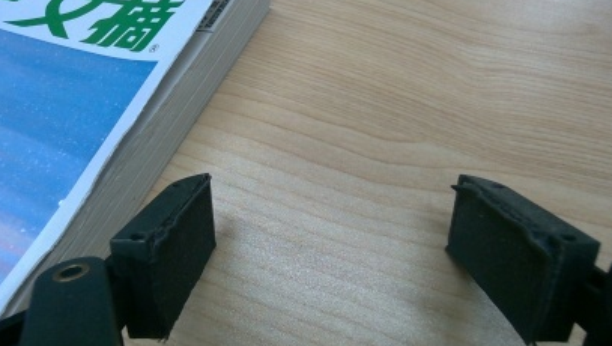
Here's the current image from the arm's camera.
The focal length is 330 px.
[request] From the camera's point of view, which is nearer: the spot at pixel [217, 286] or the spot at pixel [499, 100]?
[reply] The spot at pixel [217, 286]
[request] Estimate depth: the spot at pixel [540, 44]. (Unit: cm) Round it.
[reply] About 15 cm
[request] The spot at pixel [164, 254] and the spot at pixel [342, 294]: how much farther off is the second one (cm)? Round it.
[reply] About 3 cm
